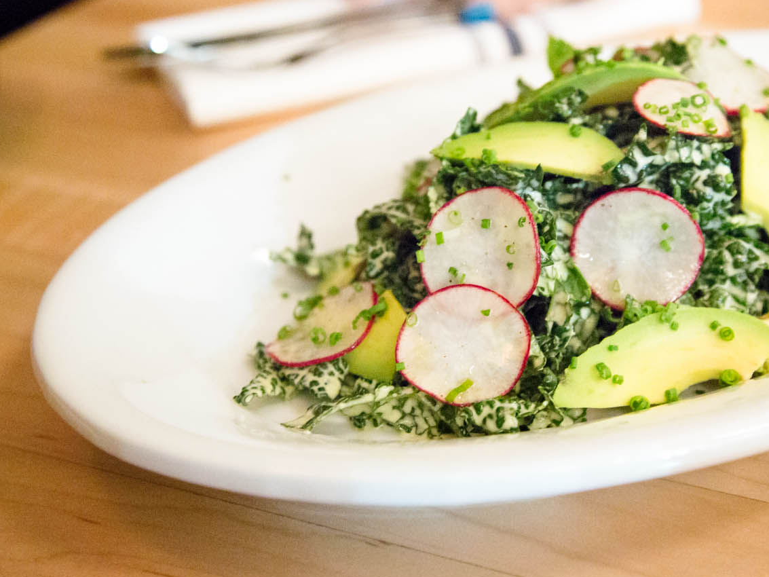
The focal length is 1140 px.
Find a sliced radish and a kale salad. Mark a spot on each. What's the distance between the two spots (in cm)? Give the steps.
Sliced radish: pixel (464, 345), depth ≈ 29.7 cm
Kale salad: pixel (604, 252), depth ≈ 31.4 cm
Gap in the image plane ≈ 4.5 cm
Depth gap = 31.4 − 29.7 = 1.7 cm
Total distance = √(gap in the image plane² + depth gap²) = √(4.5² + 1.7²) = 4.8 cm
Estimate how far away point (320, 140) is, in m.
0.397
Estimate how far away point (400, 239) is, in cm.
34.3
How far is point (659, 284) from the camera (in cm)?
30.9
